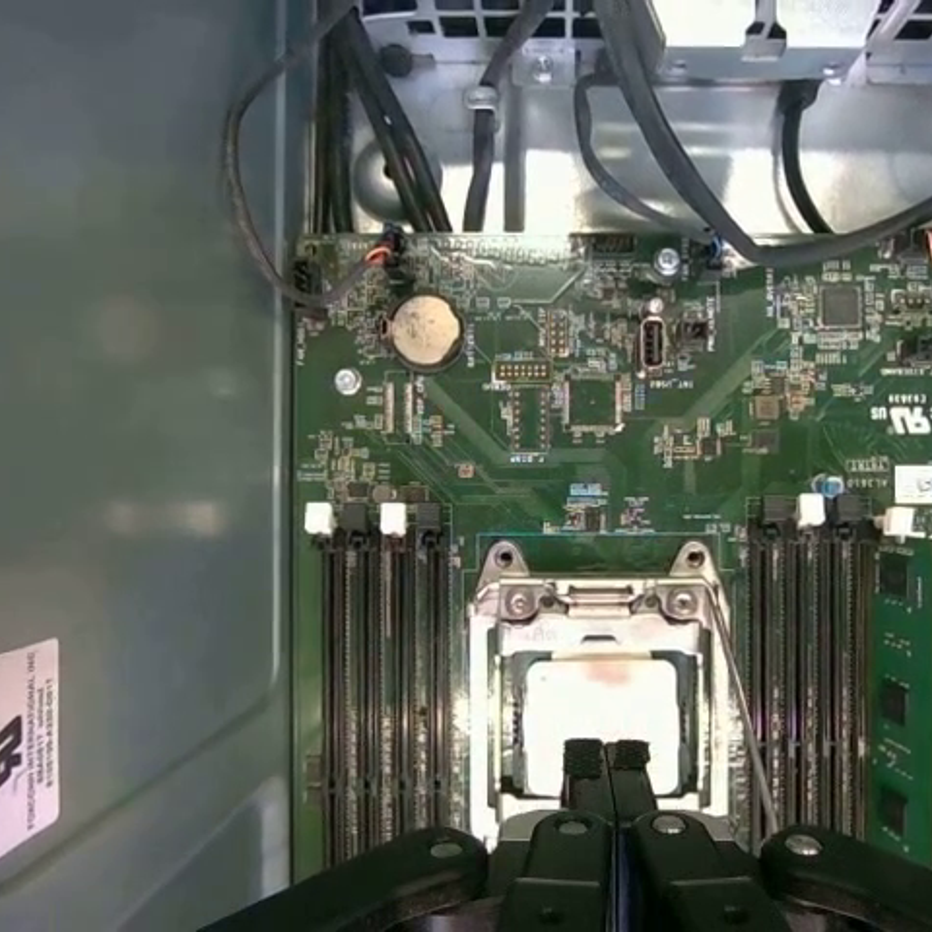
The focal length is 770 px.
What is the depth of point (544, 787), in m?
0.217
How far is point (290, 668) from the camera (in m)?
0.226
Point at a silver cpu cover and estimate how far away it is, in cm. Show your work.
Location: (610, 659)
Edge pixels: (470, 691), (727, 691)
Apparent span = 727 - 470 = 257 px
True span ≈ 7.5 cm
Depth = focal length × true span / apparent span = 770 × 7.5 / 257 = 22.5 cm
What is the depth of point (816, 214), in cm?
23.2
